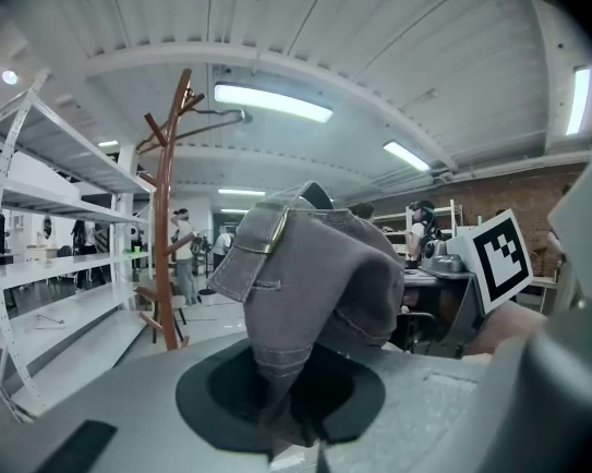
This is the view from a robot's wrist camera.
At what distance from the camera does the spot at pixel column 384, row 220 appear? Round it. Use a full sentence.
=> In this image, the depth of the spot at pixel column 384, row 220 is roughly 15ft.
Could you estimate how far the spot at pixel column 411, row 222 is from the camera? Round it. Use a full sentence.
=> Along the camera's viewing axis, the spot at pixel column 411, row 222 is 11ft out.
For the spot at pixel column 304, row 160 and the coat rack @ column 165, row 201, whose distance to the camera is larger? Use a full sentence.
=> Depth comparison of the spot at pixel column 304, row 160 and the coat rack @ column 165, row 201: the farther is the spot at pixel column 304, row 160.
